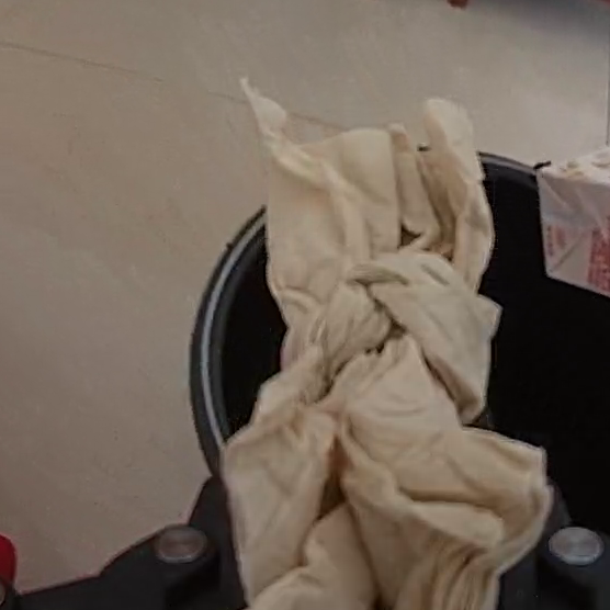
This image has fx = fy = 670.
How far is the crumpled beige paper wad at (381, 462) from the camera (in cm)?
9.2
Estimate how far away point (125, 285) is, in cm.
57.1
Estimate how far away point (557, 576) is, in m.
0.077
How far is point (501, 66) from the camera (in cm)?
80.1
